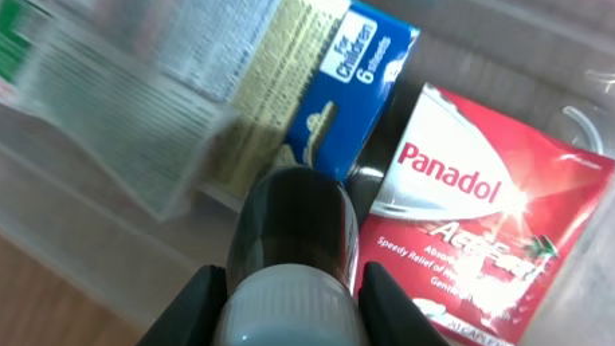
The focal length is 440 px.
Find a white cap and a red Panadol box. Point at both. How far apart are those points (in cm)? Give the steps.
White cap: pixel (293, 323), depth: about 6.6 cm
Red Panadol box: pixel (478, 213), depth: about 15.7 cm
Gap across the image: about 7.0 cm
Depth gap = 15.7 - 6.6 = 9.1 cm
Straight-line distance = sqrt(gap across the image^2 + depth gap^2) = sqrt(7.0^2 + 9.1^2) = 11.5 cm
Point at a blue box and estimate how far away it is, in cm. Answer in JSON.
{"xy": [351, 79], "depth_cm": 17.1}
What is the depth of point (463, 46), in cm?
19.0
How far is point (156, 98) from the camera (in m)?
0.170
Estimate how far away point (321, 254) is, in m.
0.085
